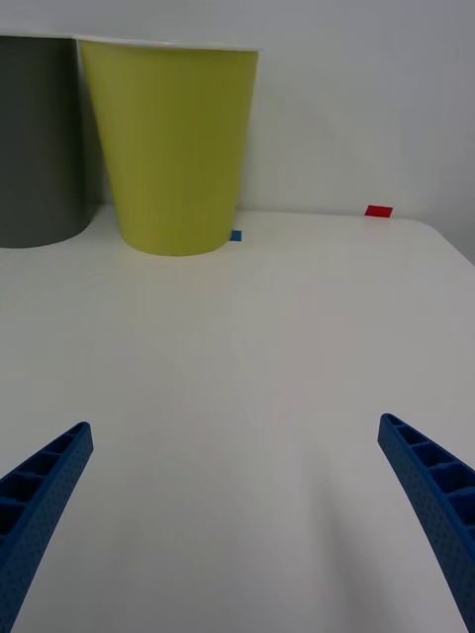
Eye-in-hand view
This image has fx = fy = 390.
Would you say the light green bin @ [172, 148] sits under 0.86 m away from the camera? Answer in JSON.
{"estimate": true}

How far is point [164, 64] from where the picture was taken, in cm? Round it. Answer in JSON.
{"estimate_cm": 36}

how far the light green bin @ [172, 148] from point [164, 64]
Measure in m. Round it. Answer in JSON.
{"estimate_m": 0.08}

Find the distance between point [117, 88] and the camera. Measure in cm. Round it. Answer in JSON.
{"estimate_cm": 38}

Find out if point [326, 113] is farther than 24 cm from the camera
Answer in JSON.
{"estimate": true}

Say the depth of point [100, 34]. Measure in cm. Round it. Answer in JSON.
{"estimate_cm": 51}

